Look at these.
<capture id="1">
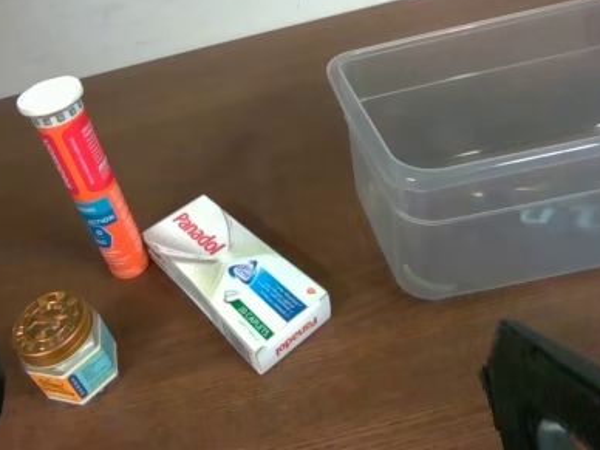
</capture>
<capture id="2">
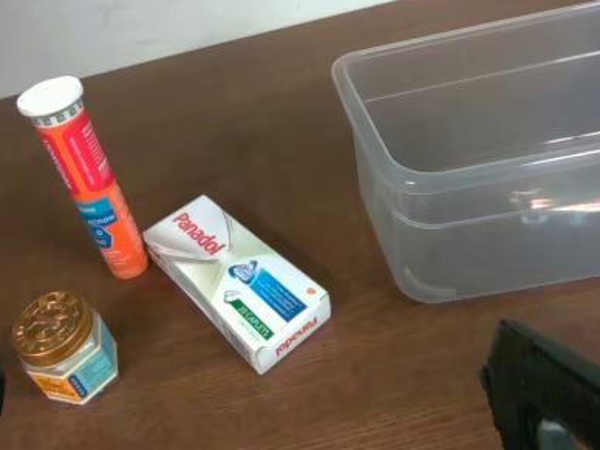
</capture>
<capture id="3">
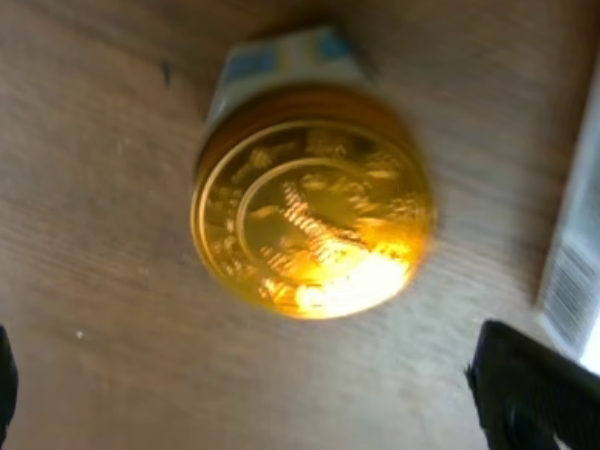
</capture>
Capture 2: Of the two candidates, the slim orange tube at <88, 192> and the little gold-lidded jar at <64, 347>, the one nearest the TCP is the little gold-lidded jar.
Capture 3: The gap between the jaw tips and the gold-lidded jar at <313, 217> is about 3 centimetres.
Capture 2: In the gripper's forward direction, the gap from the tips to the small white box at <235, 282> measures 15 centimetres.
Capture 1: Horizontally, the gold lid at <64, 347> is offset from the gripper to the left.
